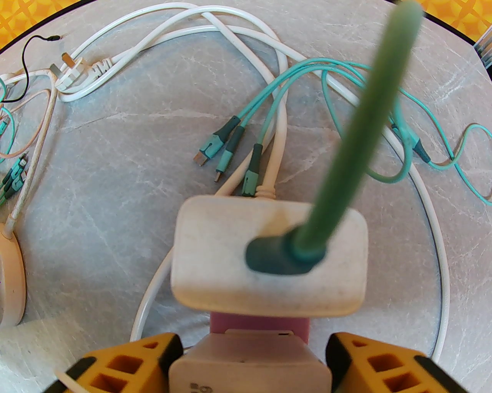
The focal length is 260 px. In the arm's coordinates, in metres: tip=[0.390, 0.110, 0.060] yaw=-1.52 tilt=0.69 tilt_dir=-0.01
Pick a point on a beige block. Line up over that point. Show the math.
Beige block: at (246, 361)
Where the gripper would land: (253, 338)
Offset right in the image ≈ -0.004 m
Offset up in the image ≈ 0.000 m
Image right, in the arm's axes = (cos(yaw), sin(yaw)) = (cos(-1.52), sin(-1.52)) = (0.051, -0.999)
Image up, in the arm's axes = (-sin(yaw), cos(yaw)) = (0.999, 0.051)
Move = offset right · image right + offset up · image up = -0.004 · (0.051, -0.999) + 0.000 · (0.999, 0.051) = (0.000, 0.004) m
Target = tip + move = (0.390, 0.110) + (0.000, 0.004) = (0.390, 0.114) m
Length of the move = √(0.000² + 0.004²) = 0.004 m
Lined up before the move (within 0.02 m)? 0.004 < 0.02, so yes
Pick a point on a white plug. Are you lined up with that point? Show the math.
White plug: at (215, 256)
Where the gripper would land: (253, 338)
Offset right in the image ≈ -0.011 m
Offset up in the image ≈ 0.031 m
Image right, in the arm's axes = (cos(yaw), sin(yaw)) = (cos(-1.52), sin(-1.52)) = (0.051, -0.999)
Image up, in the arm's axes = (-sin(yaw), cos(yaw)) = (0.999, 0.051)
Move = offset right · image right + offset up · image up = -0.011 · (0.051, -0.999) + 0.031 · (0.999, 0.051) = (0.030, 0.013) m
Target = tip + move = (0.390, 0.110) + (0.030, 0.013) = (0.420, 0.123) m
Length of the move = √(0.030² + 0.013²) = 0.033 m
Lined up (within 0.02 m)? 0.033 ≥ 0.02, so no
